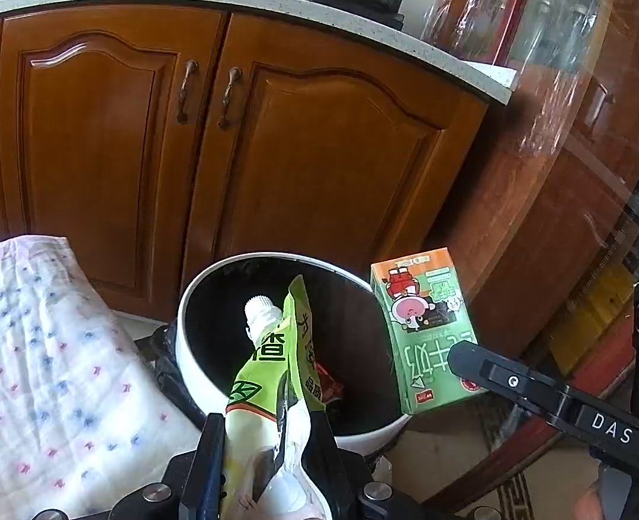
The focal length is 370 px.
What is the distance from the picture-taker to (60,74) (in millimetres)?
442

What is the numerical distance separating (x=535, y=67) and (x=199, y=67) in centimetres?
65.5

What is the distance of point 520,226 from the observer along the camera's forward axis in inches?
26.15

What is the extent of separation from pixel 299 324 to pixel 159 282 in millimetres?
625

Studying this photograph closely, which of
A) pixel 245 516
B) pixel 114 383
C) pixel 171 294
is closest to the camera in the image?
pixel 245 516

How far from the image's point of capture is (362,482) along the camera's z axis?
8.0cm

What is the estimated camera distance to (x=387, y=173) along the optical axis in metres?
0.57

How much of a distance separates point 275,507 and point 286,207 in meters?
0.54

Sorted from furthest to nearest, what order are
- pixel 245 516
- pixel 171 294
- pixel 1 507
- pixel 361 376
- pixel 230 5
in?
pixel 171 294, pixel 230 5, pixel 361 376, pixel 1 507, pixel 245 516

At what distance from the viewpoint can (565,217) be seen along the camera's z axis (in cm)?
64.9

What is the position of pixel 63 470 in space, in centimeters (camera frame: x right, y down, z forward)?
(-14.5, 11.7, 15.0)

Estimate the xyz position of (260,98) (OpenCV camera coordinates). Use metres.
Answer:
(-0.077, -0.237, 0.500)

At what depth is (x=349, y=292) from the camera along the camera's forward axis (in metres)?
0.34

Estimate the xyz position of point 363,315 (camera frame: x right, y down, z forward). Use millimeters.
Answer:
(39, 47, 324)

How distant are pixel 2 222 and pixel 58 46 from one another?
0.41 meters

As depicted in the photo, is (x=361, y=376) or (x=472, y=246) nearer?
(x=361, y=376)

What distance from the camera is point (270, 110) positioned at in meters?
0.51

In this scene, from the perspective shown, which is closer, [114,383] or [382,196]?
[114,383]

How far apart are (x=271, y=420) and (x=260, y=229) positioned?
21.05 inches

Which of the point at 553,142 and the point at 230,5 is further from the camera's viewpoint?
the point at 553,142

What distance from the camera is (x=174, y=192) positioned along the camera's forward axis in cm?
57.4

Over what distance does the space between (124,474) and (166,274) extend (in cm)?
54.5

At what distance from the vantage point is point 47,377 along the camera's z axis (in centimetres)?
19.4
